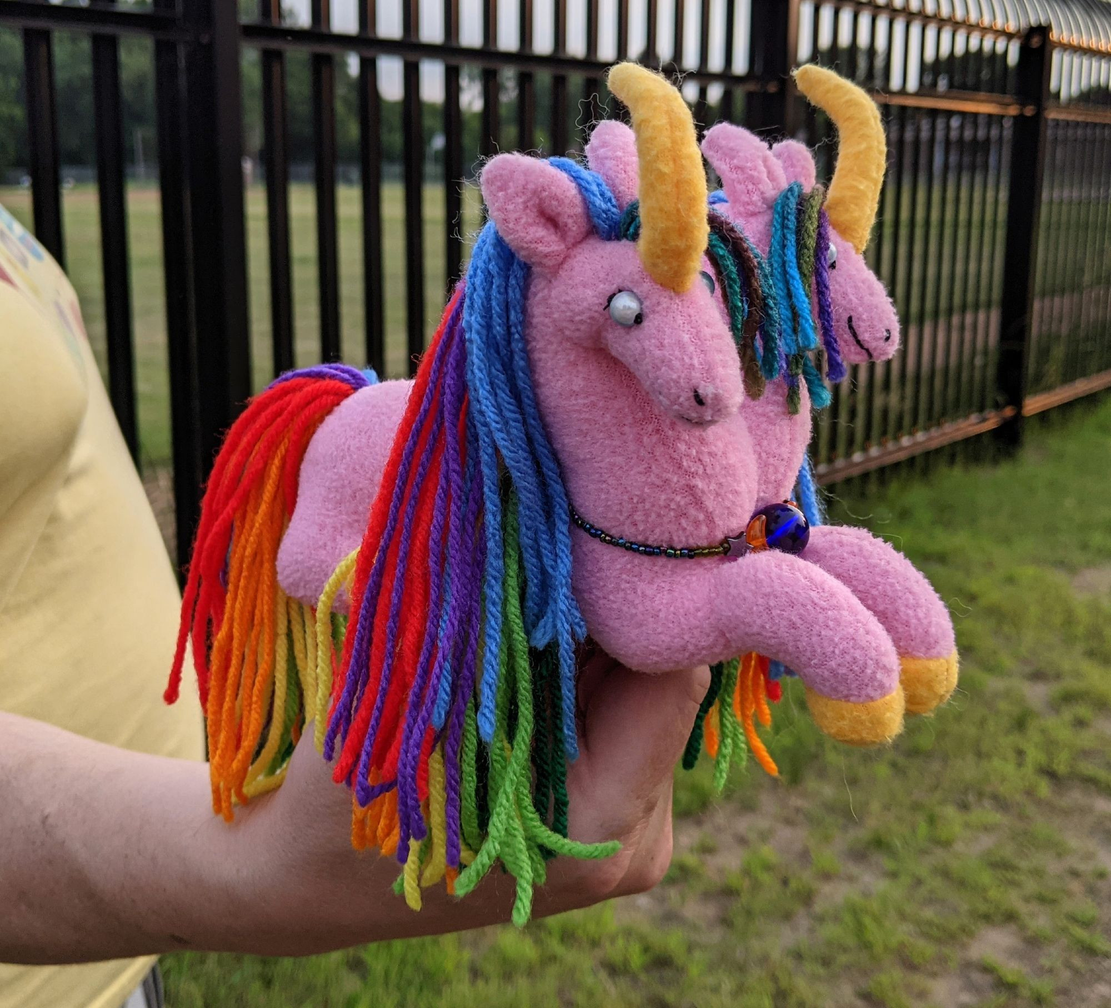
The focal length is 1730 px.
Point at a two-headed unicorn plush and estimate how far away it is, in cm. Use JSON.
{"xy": [566, 496], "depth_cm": 50.3}
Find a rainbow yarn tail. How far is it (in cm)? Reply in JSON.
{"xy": [251, 594], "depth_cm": 55.5}
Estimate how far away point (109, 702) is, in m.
0.690
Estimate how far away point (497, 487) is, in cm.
49.2
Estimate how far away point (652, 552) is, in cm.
49.5
